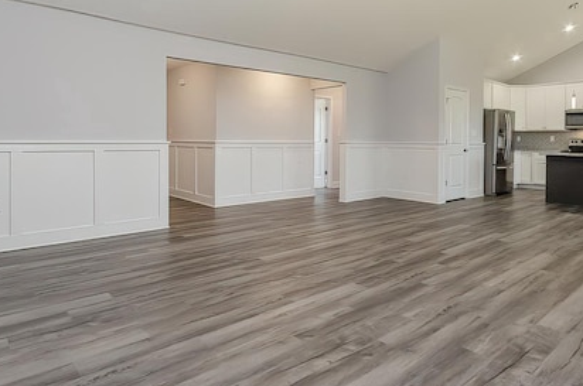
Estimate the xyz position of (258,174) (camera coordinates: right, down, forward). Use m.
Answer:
(-0.56, -0.35, 7.45)

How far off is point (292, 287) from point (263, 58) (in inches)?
155

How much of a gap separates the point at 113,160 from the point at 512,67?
8114 mm

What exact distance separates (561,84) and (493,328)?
8191 mm

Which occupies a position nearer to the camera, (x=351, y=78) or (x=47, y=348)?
(x=47, y=348)

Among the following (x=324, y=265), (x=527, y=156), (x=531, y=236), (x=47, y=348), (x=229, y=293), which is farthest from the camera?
(x=527, y=156)

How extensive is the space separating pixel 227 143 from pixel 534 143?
6.96 meters

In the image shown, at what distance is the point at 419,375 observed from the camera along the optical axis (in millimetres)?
1905

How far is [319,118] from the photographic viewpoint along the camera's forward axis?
31.6 feet

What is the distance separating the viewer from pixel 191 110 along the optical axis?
24.9ft

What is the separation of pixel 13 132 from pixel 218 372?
11.8 feet

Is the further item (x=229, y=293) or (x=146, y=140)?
(x=146, y=140)

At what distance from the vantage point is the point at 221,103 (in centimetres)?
692

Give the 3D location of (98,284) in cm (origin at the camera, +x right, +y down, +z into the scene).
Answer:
(-140, 66, 332)

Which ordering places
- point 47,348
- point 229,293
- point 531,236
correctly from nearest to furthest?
point 47,348
point 229,293
point 531,236

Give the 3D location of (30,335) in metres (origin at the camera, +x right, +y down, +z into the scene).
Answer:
(-1.39, 0.76, 2.52)

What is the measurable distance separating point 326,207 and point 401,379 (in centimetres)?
498

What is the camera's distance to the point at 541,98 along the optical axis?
8.51 meters

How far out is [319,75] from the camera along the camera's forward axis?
21.8 ft

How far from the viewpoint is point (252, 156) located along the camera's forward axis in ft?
24.1

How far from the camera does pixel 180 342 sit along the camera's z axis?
233cm

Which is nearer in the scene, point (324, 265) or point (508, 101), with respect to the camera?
point (324, 265)

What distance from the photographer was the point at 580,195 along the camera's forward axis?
246 inches
